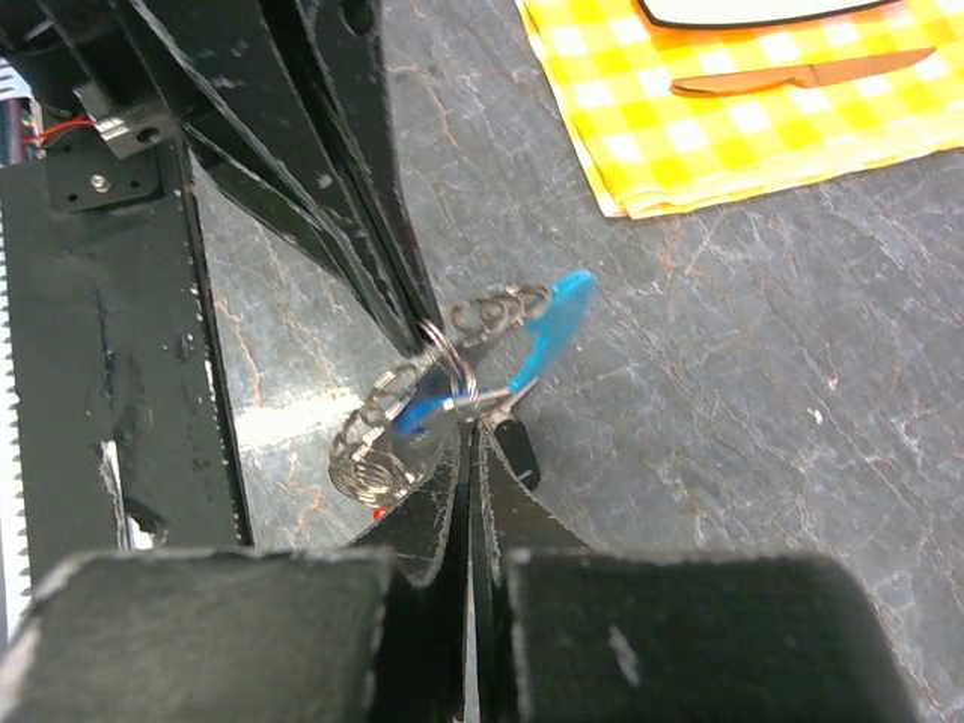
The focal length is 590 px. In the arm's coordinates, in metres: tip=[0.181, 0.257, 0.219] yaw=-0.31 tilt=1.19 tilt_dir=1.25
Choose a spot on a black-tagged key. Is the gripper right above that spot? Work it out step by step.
Black-tagged key: pixel (509, 433)
Spot straight below the gripper: (458, 511)
Gap right in the picture ≈ 0.030 m
Gap up in the picture ≈ 0.045 m
Picture right, in the arm's axes = (cos(yaw), sin(yaw)) = (cos(-0.31), sin(-0.31)) = (0.952, -0.305)
Picture up, in the arm's axes = (-sin(yaw), cos(yaw)) = (0.305, 0.952)
Move = gap right × picture right + gap up × picture up = 0.030 × (0.952, -0.305) + 0.045 × (0.305, 0.952) = (0.042, 0.034) m
Goal = tip + move = (0.181, 0.257) + (0.042, 0.034) = (0.223, 0.291) m
Length of the move = √(0.042² + 0.034²) = 0.054 m
Lined up (within 0.02 m)? 0.054 ≥ 0.02, so no
